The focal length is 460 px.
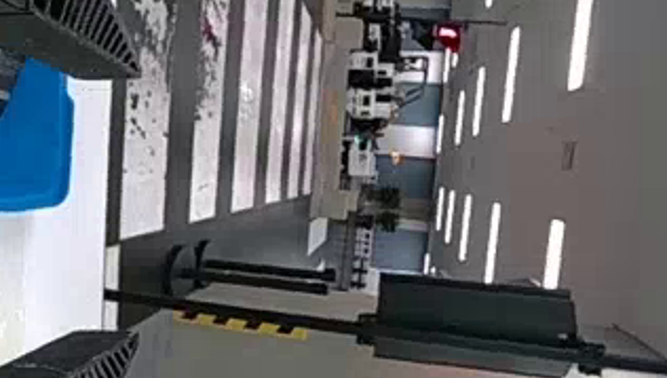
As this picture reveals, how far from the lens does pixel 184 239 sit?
2.664 meters

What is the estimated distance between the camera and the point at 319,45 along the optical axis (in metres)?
6.351

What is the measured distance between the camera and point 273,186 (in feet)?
14.928

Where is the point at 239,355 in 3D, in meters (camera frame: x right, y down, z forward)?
(-0.533, 0.945, 2.519)

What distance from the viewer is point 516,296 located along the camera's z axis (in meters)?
1.723

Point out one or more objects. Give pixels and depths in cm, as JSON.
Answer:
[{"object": "bin", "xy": [47, 169], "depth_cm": 47.4}]

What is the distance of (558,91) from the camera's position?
4.655 metres

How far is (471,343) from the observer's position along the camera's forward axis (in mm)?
1636

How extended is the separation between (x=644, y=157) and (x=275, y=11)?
302.3cm

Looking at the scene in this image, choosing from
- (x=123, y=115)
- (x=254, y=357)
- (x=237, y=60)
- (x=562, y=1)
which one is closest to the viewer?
(x=123, y=115)

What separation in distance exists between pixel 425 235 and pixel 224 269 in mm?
10444

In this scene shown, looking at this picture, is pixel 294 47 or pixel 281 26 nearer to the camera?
pixel 281 26

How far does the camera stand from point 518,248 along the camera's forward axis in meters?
5.393

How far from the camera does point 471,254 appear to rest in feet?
24.974

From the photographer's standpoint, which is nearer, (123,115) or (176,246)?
(123,115)

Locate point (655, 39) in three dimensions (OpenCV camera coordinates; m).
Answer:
(1.991, -0.929, 2.981)

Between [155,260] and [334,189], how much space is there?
538.3 centimetres

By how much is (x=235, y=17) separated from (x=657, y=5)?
2.696 meters
